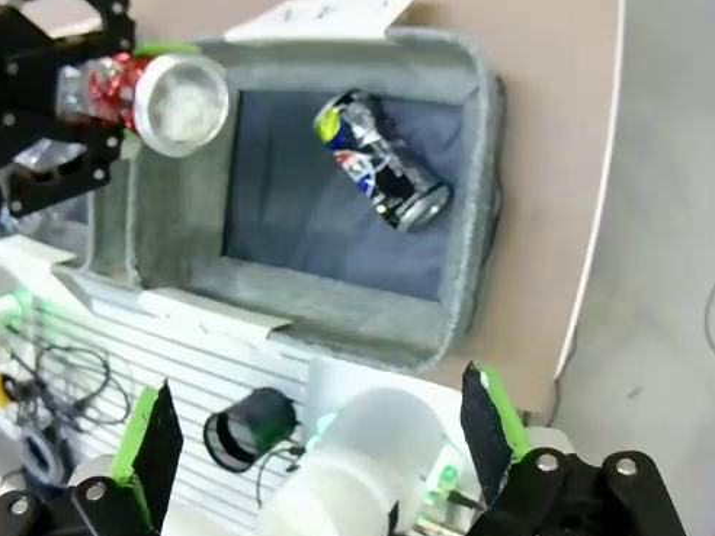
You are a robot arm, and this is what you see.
To tow the crushed red can at (146, 93) toward the nearer side edge of the picture, do you pull it right? Answer in JSON.
=> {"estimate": "no"}
To push the crushed red can at (146, 93) off the nearer of the photo's left and right edges, which side of it do I poke, left or right? Answer in JSON.
=> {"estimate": "right"}
